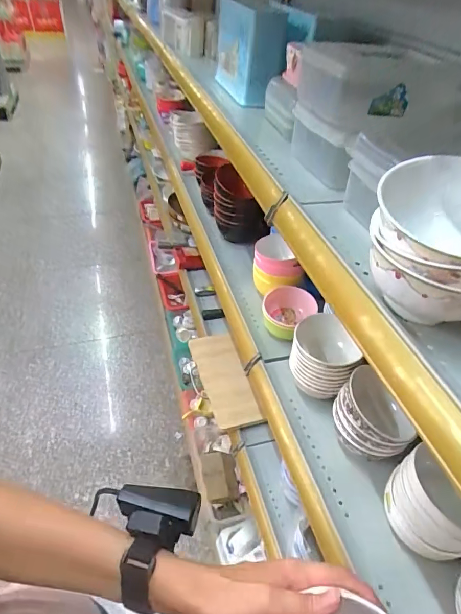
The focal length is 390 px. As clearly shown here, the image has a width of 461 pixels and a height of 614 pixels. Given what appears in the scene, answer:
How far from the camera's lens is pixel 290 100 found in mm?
687

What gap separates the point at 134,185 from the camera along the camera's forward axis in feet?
8.902

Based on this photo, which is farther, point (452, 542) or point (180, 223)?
point (180, 223)

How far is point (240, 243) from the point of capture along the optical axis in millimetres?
990

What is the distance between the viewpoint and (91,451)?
5.283 ft

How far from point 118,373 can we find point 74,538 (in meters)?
1.612

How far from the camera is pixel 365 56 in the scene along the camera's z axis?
0.554m

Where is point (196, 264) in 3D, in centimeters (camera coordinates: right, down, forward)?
(-12.4, -15.1, 139.9)

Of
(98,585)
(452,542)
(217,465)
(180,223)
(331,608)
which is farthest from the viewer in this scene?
(180,223)

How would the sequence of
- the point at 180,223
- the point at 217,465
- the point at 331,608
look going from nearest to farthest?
the point at 331,608 → the point at 217,465 → the point at 180,223

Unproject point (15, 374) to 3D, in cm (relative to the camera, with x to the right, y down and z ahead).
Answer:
(-102.8, 32.3, 186.5)

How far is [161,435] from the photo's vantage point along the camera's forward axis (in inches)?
65.12

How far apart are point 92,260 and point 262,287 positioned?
204.5 centimetres

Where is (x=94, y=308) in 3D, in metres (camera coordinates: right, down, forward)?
(-0.774, 0.010, 2.221)

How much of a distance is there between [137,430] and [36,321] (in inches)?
36.86

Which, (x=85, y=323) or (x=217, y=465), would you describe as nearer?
(x=217, y=465)

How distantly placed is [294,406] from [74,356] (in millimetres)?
1552

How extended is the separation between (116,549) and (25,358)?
72.49 inches

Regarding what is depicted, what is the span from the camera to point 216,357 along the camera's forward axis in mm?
1137

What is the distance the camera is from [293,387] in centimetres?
69.8

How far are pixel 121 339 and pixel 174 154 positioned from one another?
3.489ft

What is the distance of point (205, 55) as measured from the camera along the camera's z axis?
1165 mm

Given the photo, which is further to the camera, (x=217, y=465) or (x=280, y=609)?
(x=217, y=465)
